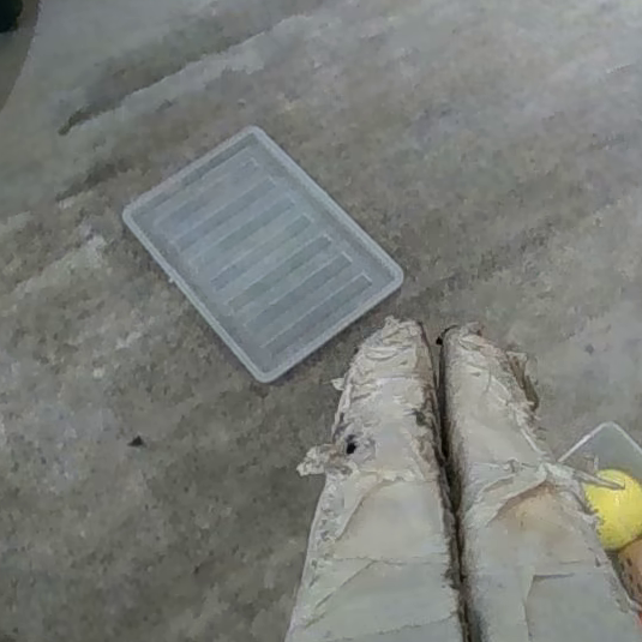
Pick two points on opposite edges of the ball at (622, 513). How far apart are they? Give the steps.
Actual size ≈ 6.0 cm
Edge pixels: (606, 469), (632, 540)
Apparent size = √((632 − 606)² + (540 − 469)²) = 76 px
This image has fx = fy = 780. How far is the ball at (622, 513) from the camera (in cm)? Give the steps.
Distance = focal length × actual size ÷ apparent size = 780 × 6.0 ÷ 76 = 61.6 cm
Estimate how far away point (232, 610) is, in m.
0.672
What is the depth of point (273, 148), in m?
0.861
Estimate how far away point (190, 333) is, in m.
0.781
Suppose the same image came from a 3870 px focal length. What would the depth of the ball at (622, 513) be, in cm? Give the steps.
Distance = focal length × actual size ÷ apparent size = 3870 × 6.0 ÷ 76 = 305.5 cm
